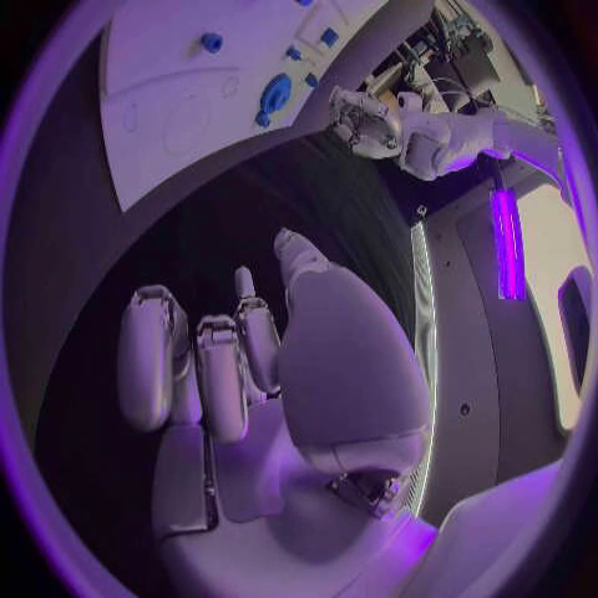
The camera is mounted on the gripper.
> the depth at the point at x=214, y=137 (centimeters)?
The camera is 17.6 centimeters from the point at x=214, y=137.
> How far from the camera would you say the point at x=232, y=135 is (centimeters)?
I'd say 20.4 centimeters.
